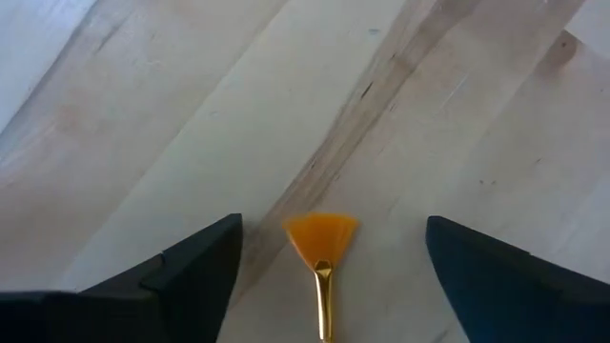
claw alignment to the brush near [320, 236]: 0.6 centimeters left, 0.2 centimeters down.
